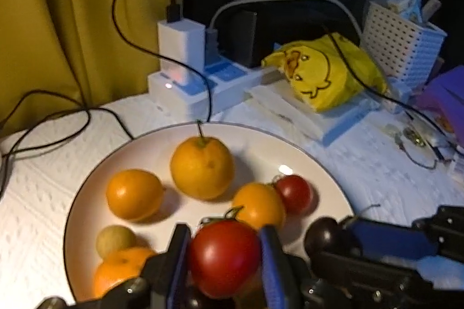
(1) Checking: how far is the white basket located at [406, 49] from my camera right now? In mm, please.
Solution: 285 mm
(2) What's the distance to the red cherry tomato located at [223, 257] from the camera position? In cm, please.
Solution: 10.2 cm
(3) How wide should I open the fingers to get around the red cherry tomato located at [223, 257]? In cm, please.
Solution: 3.3 cm
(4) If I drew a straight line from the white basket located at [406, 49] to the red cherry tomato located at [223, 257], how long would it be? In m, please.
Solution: 0.353 m
